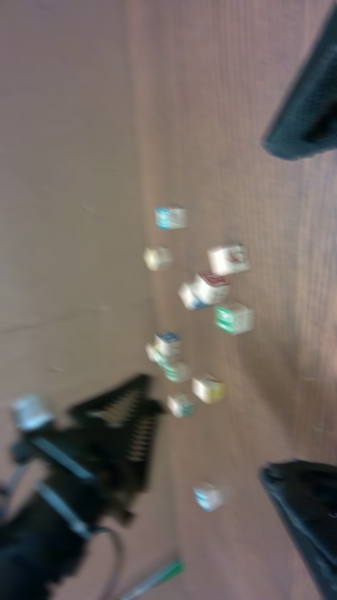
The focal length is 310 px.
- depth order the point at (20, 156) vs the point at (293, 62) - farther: the point at (20, 156)
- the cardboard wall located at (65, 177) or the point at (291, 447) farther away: the cardboard wall located at (65, 177)
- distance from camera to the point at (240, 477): 19 in
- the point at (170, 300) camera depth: 23 in
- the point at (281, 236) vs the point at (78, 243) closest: the point at (281, 236)
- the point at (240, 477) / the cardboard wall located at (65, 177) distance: 23 in
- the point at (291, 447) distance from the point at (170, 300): 12 in
